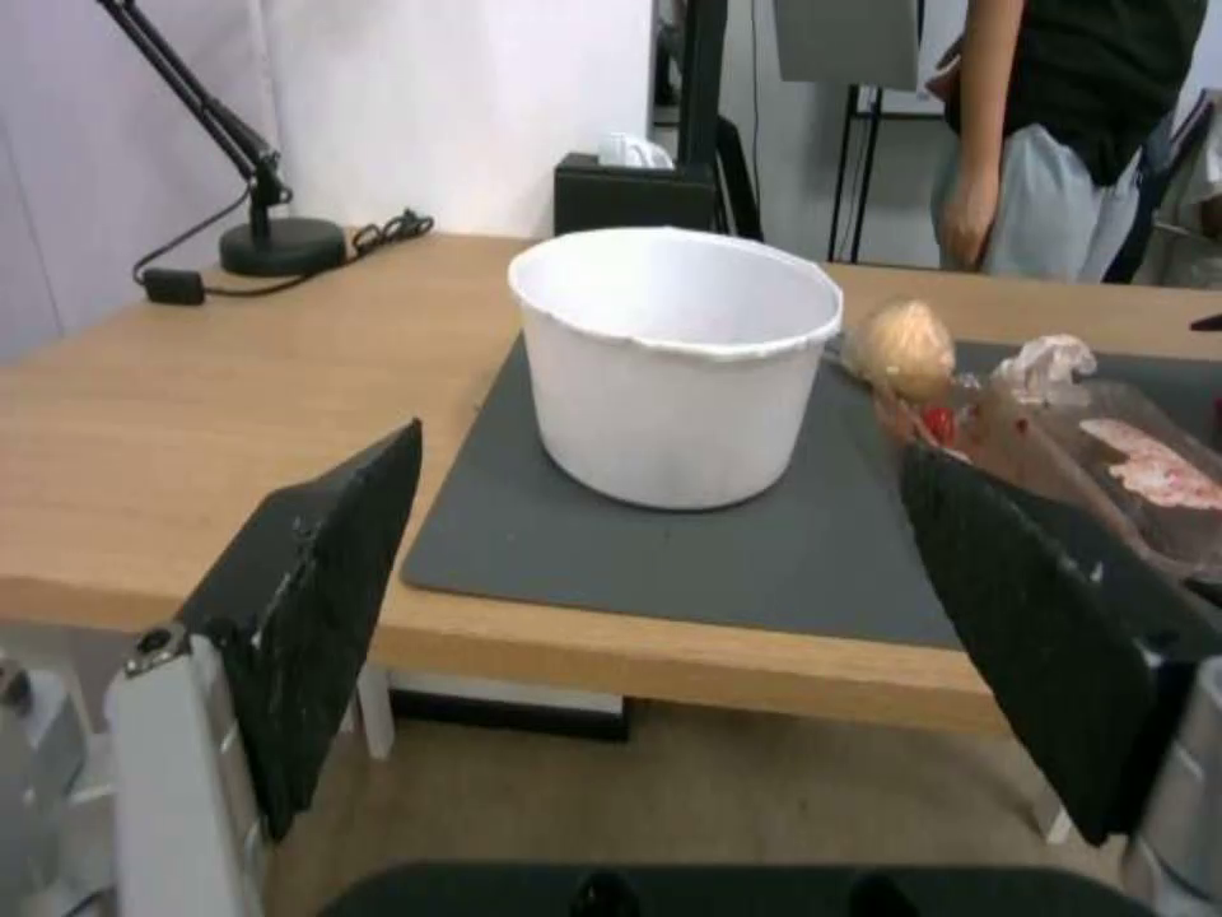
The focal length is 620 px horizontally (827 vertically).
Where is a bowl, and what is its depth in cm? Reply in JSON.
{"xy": [675, 363], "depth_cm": 33.9}
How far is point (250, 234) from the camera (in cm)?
76.0
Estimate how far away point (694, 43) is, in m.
0.940
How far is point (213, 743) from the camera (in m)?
0.066
